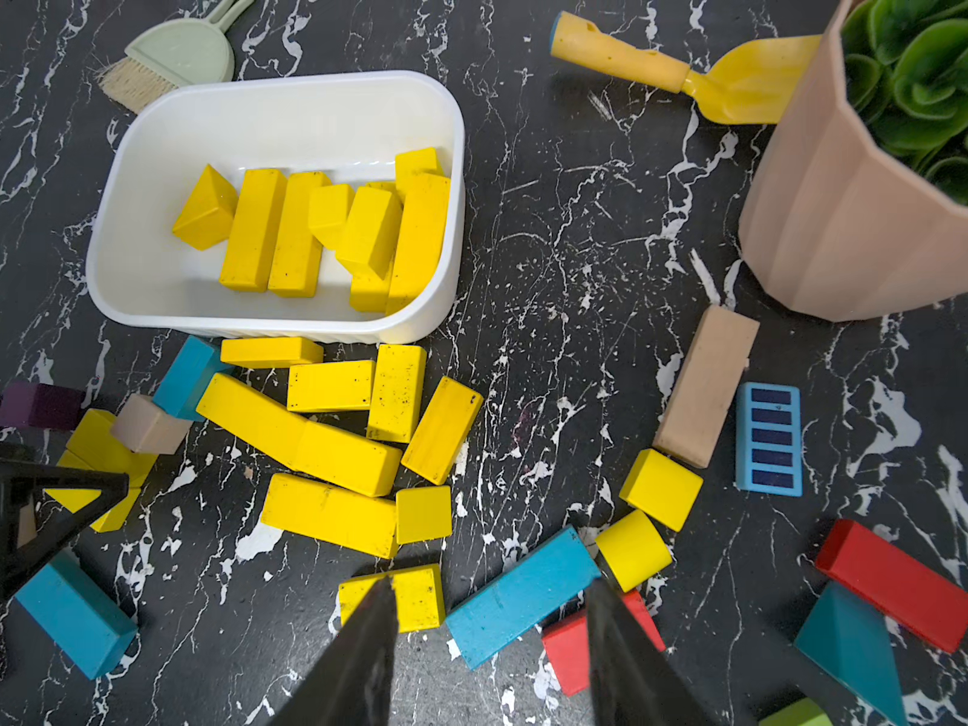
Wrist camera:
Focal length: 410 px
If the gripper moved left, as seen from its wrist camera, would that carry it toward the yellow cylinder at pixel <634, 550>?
no

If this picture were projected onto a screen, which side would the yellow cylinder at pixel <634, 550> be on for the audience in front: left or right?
right

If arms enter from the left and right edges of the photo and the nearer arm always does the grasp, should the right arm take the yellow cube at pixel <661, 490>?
yes

